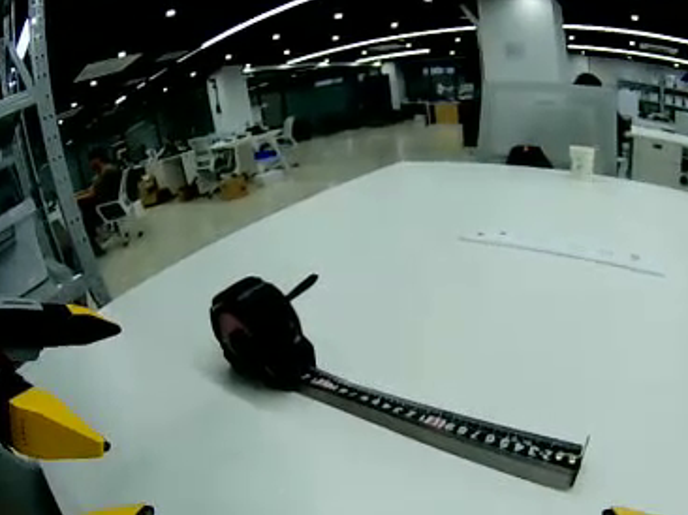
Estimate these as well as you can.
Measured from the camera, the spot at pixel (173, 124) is 5.69 m away.
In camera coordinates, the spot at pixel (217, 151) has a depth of 4.87 m.
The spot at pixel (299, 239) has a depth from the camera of 0.66 m.
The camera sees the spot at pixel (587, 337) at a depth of 0.31 m.
